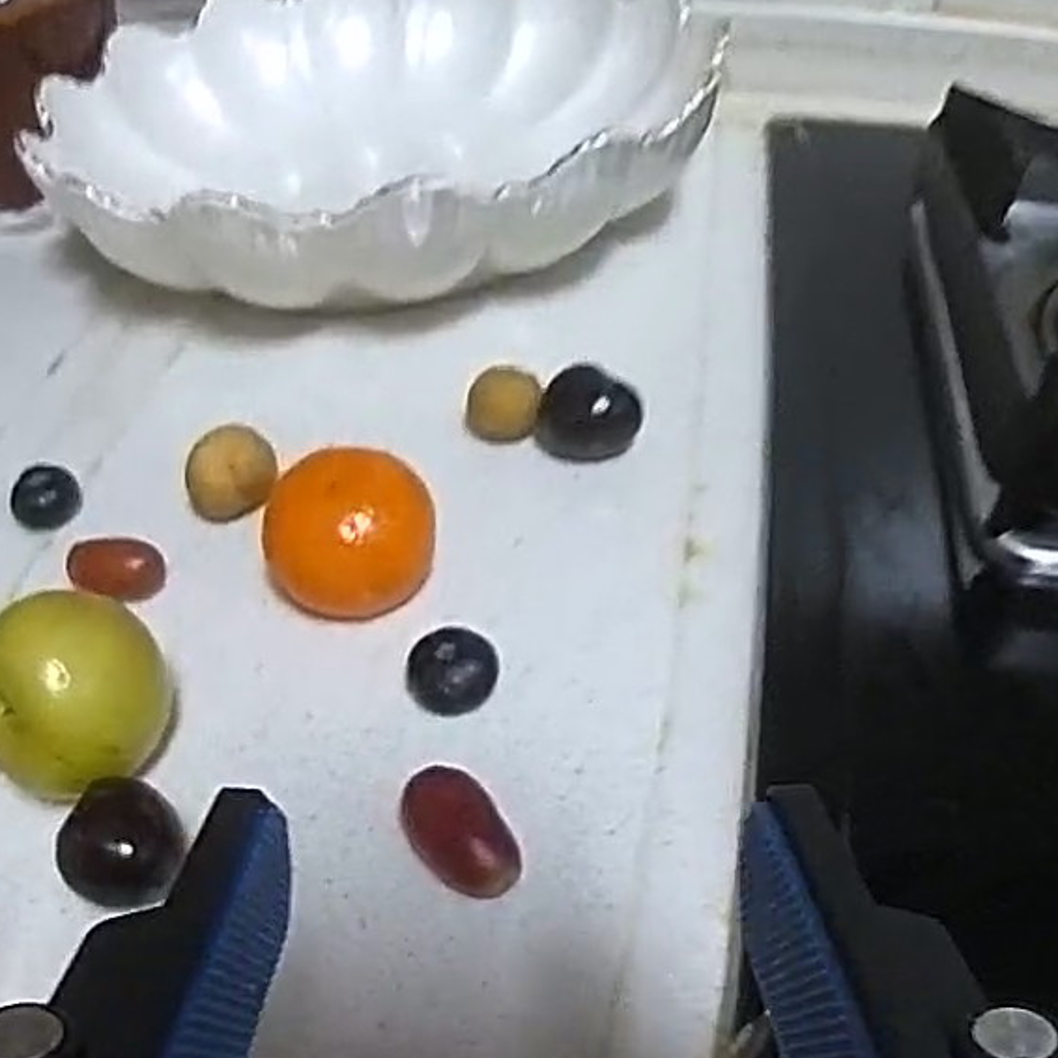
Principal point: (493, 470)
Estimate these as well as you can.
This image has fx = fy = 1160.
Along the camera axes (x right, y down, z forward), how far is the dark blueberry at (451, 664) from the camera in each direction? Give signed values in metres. (-0.014, 0.037, 0.268)
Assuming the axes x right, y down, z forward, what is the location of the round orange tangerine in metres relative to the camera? (-0.041, 0.008, 0.282)
